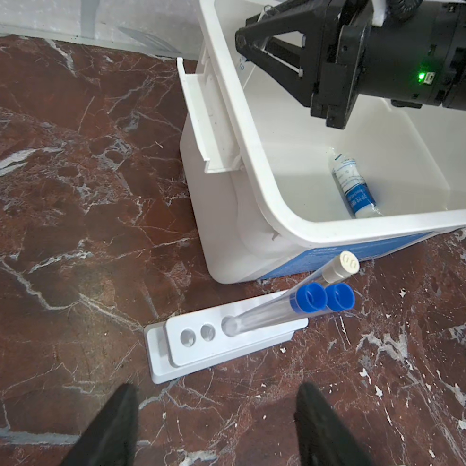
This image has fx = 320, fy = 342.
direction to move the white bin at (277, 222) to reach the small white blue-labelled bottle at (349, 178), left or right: right
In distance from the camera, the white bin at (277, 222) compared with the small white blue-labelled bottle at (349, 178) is closer.
